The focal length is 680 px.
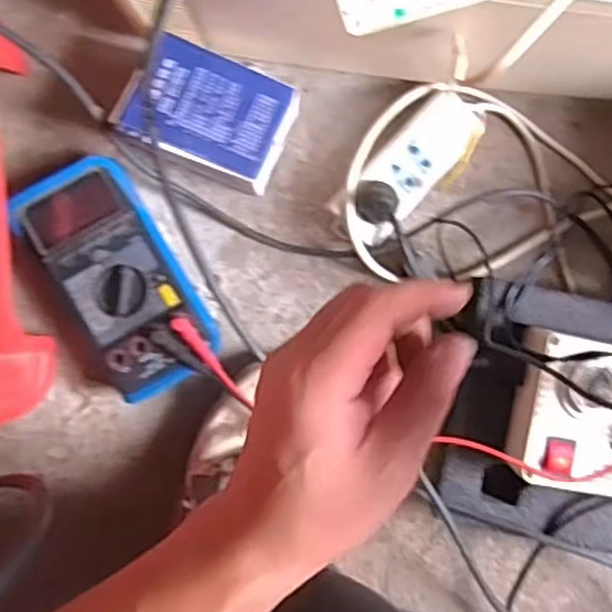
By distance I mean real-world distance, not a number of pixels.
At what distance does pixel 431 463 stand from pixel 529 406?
9.6cm

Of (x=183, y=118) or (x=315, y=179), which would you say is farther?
(x=315, y=179)

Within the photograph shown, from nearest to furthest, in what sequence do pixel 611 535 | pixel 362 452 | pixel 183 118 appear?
pixel 362 452 < pixel 183 118 < pixel 611 535

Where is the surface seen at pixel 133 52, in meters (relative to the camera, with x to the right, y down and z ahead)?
(-0.152, -0.227, 0.608)

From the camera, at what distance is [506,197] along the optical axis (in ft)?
2.021

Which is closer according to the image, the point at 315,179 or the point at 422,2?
the point at 422,2

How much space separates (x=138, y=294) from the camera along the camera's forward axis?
1.908 ft

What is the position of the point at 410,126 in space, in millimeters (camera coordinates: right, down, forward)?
(92, -159, 581)

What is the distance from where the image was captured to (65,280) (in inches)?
22.88

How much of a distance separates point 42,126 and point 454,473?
463mm

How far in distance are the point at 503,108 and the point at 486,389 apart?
0.852 ft

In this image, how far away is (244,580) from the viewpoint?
0.938 feet

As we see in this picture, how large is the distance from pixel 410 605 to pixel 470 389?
20.3cm

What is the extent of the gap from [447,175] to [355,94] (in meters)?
0.119

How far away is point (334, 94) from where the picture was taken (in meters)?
0.616

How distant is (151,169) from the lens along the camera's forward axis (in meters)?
0.596

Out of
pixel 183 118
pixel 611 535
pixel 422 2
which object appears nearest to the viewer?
pixel 422 2

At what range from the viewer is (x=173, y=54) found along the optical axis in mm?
525

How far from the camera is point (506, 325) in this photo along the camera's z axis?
562 mm

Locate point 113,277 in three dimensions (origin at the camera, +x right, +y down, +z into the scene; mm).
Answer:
(-153, -26, 577)

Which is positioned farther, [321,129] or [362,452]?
[321,129]

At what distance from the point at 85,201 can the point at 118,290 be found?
0.411 ft

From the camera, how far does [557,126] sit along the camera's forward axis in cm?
62.5
